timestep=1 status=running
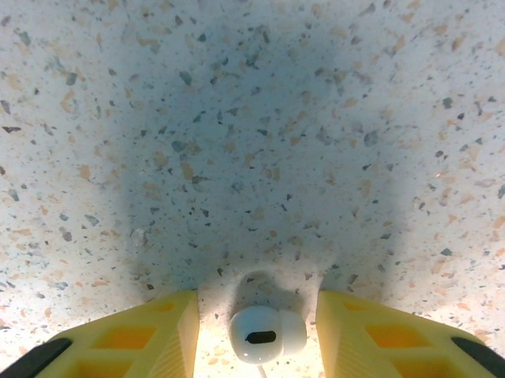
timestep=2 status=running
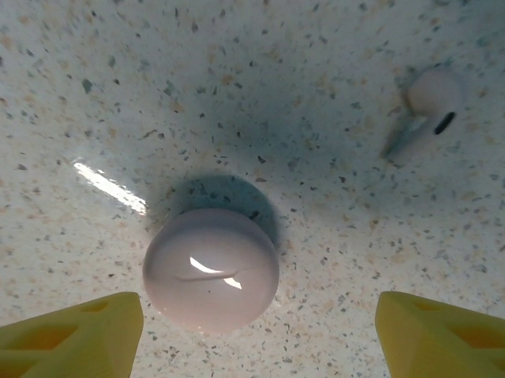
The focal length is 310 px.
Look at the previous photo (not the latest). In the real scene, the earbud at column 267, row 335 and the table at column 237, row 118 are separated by two inches, point to point.
